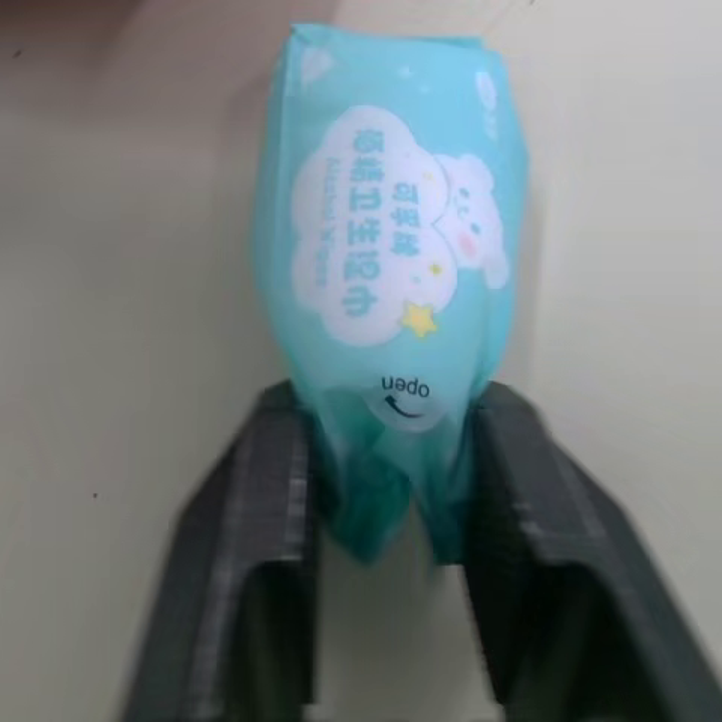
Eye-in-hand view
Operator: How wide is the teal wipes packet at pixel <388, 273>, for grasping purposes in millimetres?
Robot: 39
